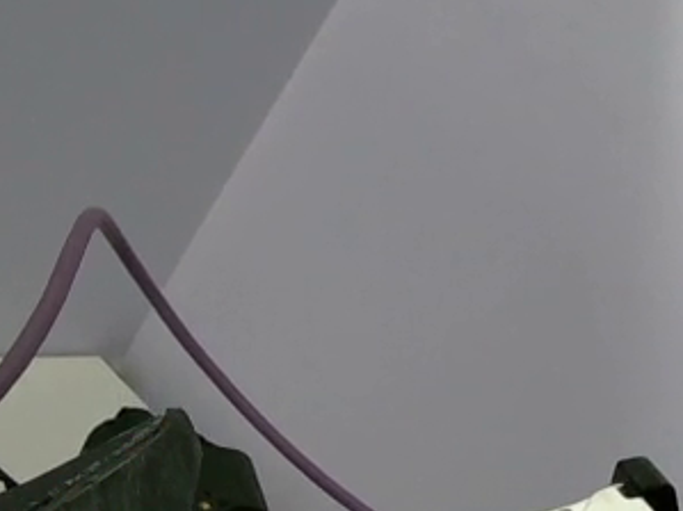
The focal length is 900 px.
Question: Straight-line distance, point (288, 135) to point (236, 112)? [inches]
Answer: 2.7

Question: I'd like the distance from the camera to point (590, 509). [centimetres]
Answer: 44.4

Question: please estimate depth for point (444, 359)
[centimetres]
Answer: 98.3

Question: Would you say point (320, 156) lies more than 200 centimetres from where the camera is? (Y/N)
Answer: N

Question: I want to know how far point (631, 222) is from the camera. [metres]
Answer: 0.888

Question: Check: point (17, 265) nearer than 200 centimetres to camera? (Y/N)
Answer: Y

